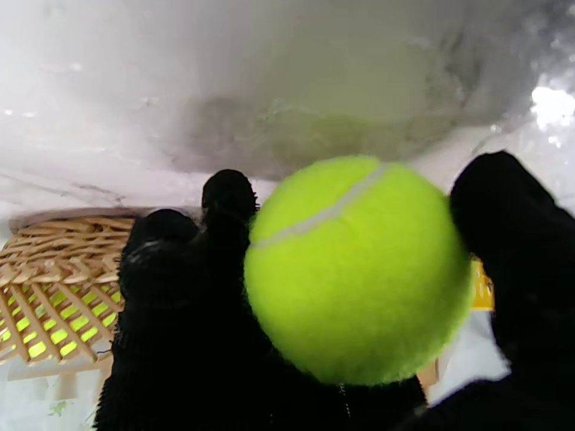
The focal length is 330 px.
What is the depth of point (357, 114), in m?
0.092
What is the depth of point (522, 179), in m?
0.076
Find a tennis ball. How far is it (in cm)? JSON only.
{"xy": [355, 270], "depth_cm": 7.7}
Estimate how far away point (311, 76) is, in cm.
7.5
